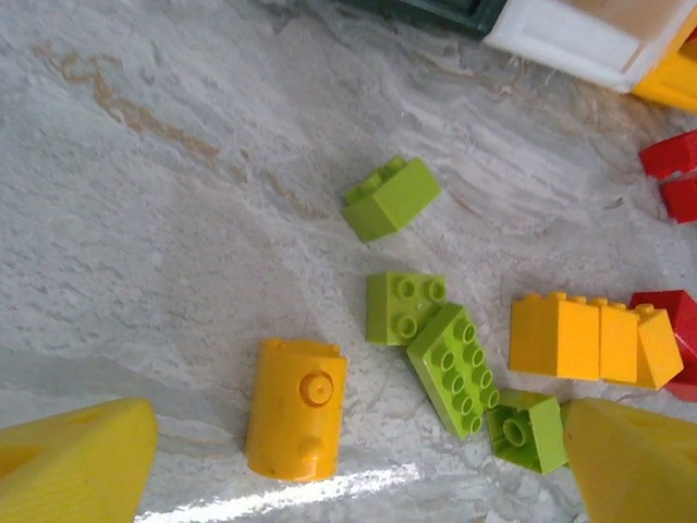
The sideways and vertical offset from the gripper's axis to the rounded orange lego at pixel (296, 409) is 22 millimeters left and 41 millimeters down.
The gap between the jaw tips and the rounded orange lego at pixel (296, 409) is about 65 millimeters.
